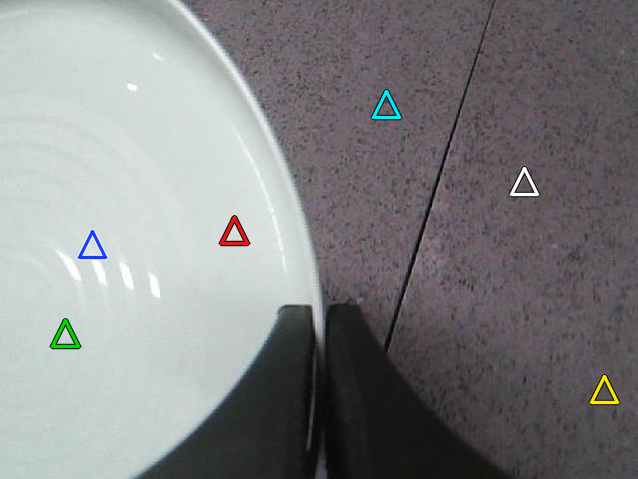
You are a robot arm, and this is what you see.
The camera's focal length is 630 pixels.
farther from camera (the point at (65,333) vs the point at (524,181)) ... The point at (524,181)
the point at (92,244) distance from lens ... 16 cm
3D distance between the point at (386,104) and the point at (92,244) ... 30 cm
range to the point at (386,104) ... 42 cm
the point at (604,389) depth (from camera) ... 31 cm
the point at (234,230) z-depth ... 15 cm
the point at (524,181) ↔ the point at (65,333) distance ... 30 cm
